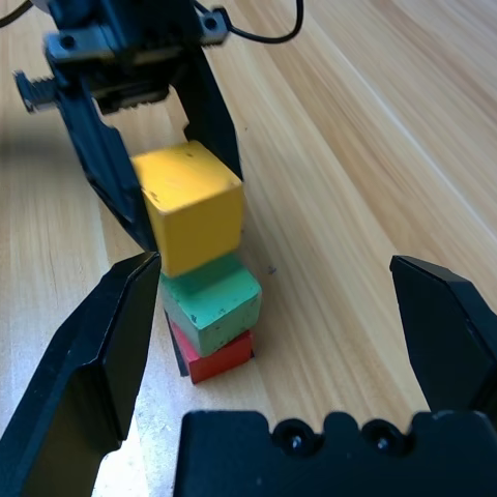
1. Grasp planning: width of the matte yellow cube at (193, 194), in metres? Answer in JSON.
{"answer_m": 0.044}
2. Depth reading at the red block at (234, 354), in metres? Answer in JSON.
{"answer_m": 0.251}
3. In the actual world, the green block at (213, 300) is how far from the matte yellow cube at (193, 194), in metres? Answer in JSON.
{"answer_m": 0.064}
